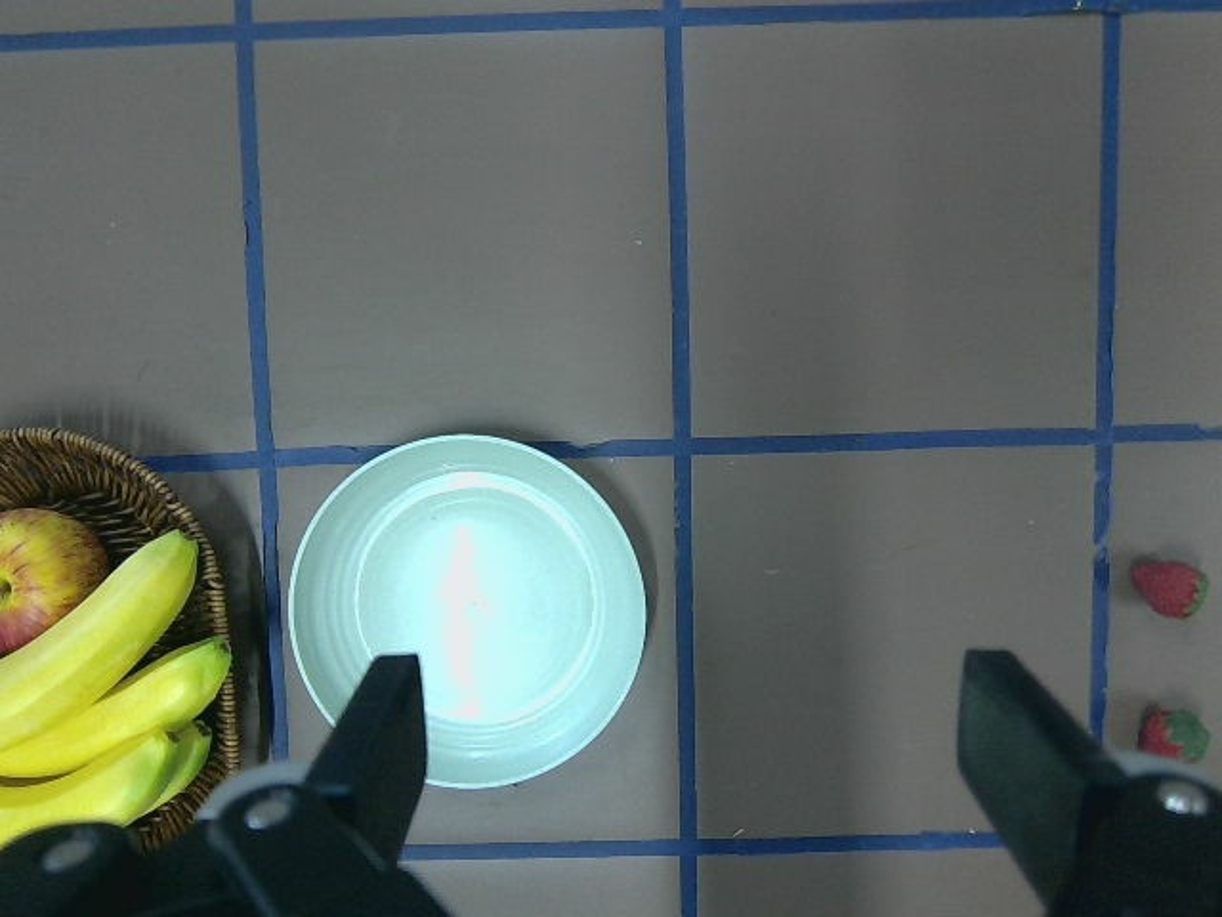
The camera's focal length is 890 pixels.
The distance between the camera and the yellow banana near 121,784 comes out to 44.2 centimetres.
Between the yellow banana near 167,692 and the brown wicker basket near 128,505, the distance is 11.5 centimetres.
